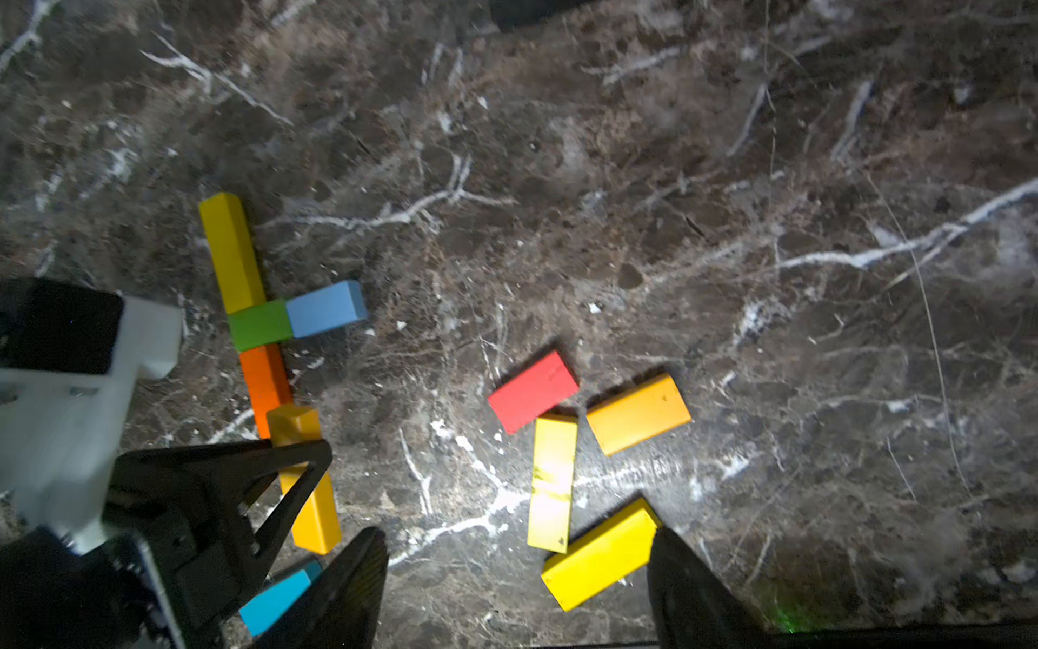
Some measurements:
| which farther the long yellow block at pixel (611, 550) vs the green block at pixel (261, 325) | The green block. |
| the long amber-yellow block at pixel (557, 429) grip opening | 2.8 centimetres. |
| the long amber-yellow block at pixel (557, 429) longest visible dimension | 9.2 centimetres. |
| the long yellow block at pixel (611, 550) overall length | 9.2 centimetres. |
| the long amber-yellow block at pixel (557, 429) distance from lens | 25.3 centimetres. |
